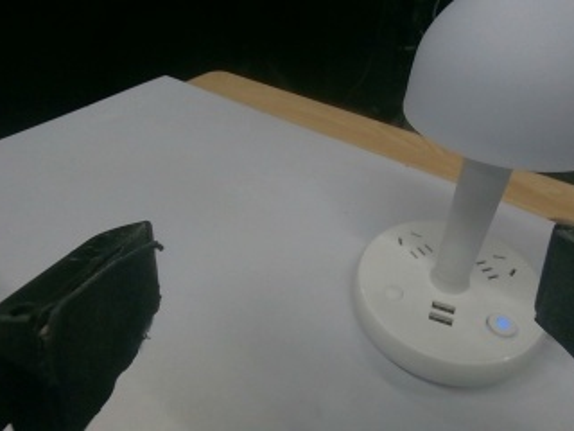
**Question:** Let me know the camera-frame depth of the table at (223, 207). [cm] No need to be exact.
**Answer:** 35 cm

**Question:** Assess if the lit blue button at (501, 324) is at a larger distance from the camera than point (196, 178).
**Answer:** no

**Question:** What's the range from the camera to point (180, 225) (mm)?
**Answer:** 338 mm

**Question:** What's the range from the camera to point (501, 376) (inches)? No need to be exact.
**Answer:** 8 in

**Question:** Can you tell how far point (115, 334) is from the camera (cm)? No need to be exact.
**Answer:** 7 cm

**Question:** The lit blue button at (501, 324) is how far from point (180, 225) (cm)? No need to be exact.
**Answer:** 25 cm

